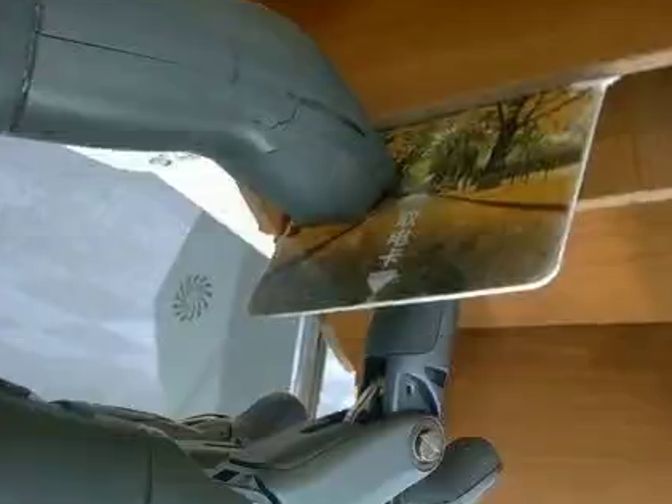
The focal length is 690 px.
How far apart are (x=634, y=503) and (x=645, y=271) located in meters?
0.066

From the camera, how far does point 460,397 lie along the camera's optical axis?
22.7 centimetres

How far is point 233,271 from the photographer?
1.202 metres

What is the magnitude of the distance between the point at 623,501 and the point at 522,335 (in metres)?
0.060

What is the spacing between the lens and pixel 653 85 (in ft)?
0.447

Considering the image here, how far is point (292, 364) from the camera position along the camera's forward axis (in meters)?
1.272

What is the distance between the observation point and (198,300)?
1.220m

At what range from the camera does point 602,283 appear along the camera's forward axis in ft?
0.671

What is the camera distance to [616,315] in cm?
21.1

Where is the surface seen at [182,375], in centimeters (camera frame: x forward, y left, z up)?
(116.9, 25.9, -21.1)

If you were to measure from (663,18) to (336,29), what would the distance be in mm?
68

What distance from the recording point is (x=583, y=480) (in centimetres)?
19.9

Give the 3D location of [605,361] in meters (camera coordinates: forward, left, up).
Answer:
(0.211, -0.084, -0.034)

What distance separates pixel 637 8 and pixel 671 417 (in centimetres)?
12.8

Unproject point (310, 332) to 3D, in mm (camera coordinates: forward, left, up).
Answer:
(1350, 49, -159)

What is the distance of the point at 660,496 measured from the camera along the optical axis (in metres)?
0.187
